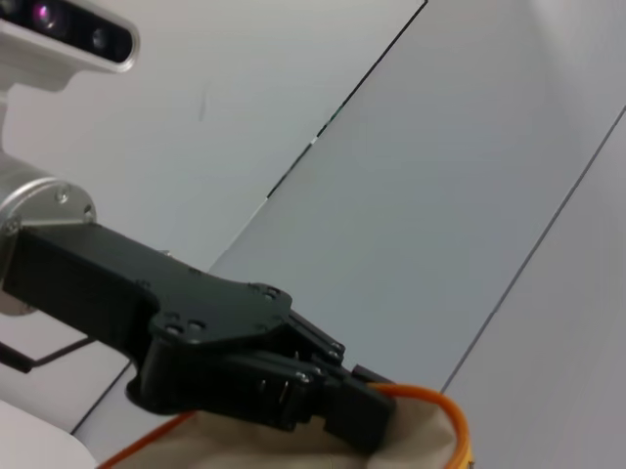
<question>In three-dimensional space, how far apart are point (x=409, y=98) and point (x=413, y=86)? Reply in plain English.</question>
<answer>The distance of point (x=409, y=98) from point (x=413, y=86) is about 0.020 m.</answer>
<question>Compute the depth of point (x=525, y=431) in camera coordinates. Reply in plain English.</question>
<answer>The range from the camera to point (x=525, y=431) is 0.511 m.</answer>
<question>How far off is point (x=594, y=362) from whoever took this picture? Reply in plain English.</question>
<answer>Looking through the camera, point (x=594, y=362) is about 0.516 m away.</answer>
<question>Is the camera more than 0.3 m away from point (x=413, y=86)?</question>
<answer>Yes</answer>
